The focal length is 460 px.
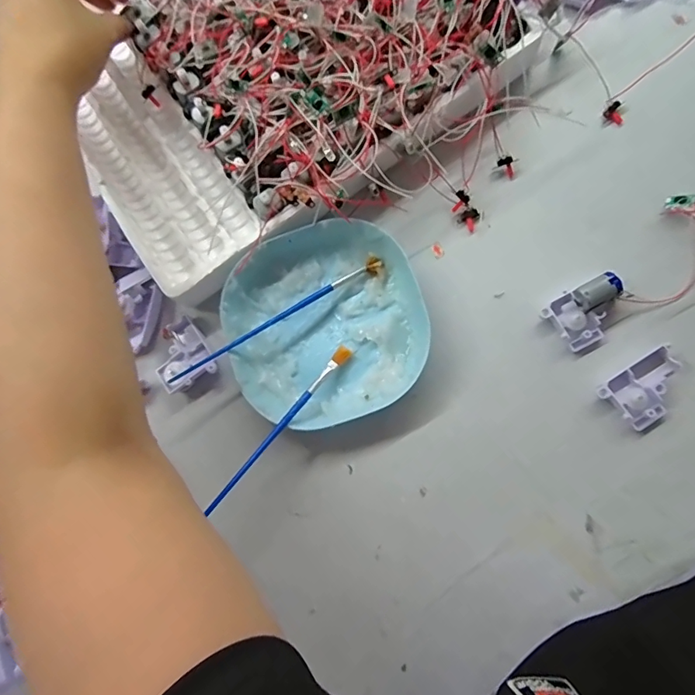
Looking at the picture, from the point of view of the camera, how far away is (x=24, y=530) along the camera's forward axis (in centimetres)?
17.6

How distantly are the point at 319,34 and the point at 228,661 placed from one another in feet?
1.145

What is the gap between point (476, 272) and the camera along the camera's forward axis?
0.327m

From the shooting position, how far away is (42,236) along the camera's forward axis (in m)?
0.226

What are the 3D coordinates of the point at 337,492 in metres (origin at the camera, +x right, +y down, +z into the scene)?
(-0.007, 0.096, 0.308)

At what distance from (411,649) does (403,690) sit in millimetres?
23

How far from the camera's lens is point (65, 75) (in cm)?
27.3

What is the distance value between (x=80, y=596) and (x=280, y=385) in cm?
17.6

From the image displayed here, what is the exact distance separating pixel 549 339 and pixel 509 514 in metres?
0.117

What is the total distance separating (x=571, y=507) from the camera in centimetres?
29.0

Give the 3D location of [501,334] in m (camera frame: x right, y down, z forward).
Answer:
(0.105, -0.009, 0.315)

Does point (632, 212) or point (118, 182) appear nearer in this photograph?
point (632, 212)

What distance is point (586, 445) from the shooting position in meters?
0.295

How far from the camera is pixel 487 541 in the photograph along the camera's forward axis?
0.963 feet

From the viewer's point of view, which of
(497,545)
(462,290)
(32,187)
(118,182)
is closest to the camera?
(32,187)

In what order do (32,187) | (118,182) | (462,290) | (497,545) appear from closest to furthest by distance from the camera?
(32,187), (497,545), (462,290), (118,182)

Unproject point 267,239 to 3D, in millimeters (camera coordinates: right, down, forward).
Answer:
(-55, -74, 318)

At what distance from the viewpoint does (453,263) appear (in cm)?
33.0

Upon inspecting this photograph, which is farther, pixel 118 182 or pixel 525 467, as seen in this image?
pixel 118 182

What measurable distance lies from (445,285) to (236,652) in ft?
0.812

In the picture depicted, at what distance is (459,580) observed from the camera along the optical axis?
292mm

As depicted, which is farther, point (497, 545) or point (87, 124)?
point (87, 124)

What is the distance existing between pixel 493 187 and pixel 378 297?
11.6 centimetres
